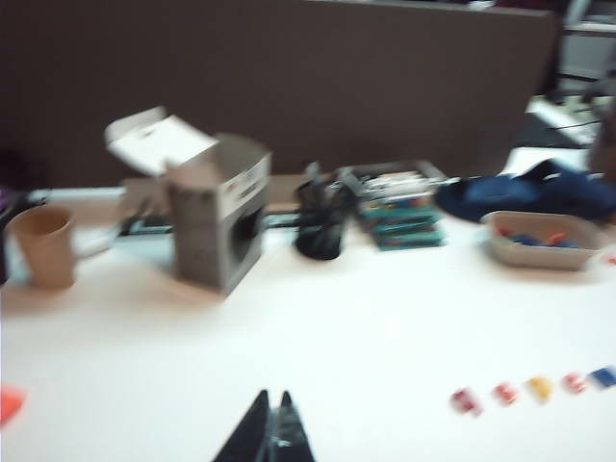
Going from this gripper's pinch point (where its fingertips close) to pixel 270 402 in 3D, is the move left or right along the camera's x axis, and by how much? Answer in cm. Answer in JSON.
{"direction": "left", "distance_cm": 3.9}

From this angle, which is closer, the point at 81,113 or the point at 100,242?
the point at 100,242

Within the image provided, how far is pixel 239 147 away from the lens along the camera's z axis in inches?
23.62

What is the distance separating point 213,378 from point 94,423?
12.1cm

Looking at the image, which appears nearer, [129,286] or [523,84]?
[129,286]

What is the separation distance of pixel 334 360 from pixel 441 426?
0.448ft

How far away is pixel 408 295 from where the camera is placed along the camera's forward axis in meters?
0.64

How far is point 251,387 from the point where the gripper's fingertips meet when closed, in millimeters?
420

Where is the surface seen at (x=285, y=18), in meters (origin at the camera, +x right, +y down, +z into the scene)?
(-0.049, -0.336, 0.691)

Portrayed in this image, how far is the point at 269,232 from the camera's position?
0.75 metres

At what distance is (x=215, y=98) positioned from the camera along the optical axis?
74.0cm

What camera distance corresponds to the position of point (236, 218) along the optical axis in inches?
22.41

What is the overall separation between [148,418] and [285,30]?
585mm

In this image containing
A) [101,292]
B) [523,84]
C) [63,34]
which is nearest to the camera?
[101,292]

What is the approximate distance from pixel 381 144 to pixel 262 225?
334 millimetres

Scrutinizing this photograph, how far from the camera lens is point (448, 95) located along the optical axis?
2.699ft

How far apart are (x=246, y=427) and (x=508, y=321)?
0.60 m

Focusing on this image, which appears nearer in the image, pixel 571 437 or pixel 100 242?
pixel 571 437

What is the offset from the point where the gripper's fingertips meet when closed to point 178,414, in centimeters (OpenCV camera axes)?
(-13.3, 15.0, 35.8)

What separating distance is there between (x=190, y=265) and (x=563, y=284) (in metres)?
0.57

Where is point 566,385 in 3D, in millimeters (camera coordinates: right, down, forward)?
(298, 183, 524)

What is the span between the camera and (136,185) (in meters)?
0.77

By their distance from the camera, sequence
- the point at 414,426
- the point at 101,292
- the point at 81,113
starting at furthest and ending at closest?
1. the point at 81,113
2. the point at 101,292
3. the point at 414,426

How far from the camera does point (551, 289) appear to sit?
679mm

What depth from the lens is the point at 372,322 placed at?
1.923 ft

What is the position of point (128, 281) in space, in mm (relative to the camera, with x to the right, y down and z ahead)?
(-264, 69, 617)

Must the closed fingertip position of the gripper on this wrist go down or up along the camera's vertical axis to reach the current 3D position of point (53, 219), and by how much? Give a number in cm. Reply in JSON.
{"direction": "up", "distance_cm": 5.4}
